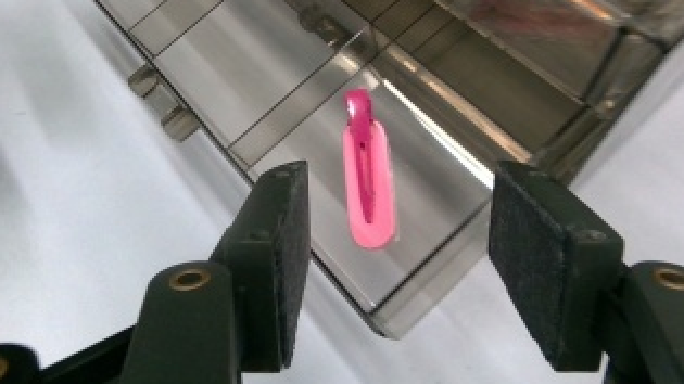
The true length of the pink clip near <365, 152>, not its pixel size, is 2.0 inches.
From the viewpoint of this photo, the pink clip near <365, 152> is 6.1 inches away.
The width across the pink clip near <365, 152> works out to 0.6 inches.
